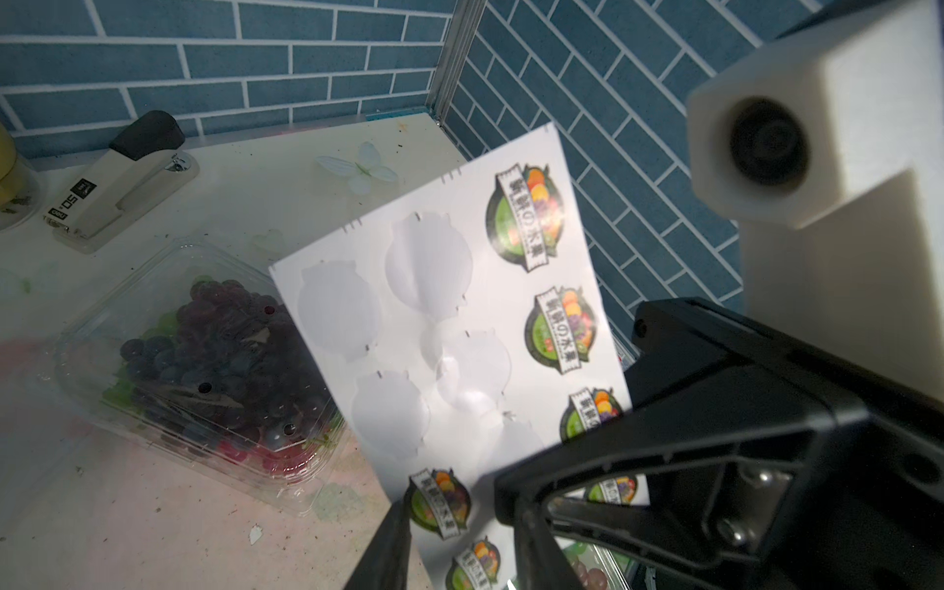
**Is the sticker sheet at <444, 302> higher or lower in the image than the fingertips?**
Higher

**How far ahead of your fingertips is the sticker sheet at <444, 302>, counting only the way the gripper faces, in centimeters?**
1.6 cm

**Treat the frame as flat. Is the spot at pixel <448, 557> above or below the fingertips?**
Below

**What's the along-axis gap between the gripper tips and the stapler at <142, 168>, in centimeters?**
29.5 cm

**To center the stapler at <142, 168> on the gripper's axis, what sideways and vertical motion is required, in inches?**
12.5 in left / 2.5 in up

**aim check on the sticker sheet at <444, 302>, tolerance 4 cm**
No

